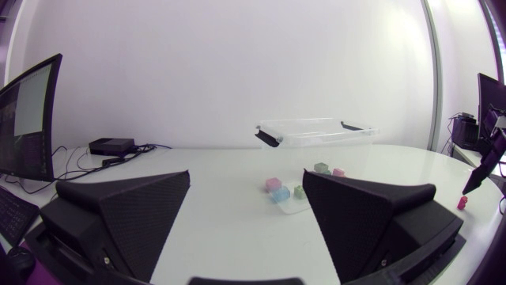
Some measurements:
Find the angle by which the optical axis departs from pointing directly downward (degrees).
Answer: 74
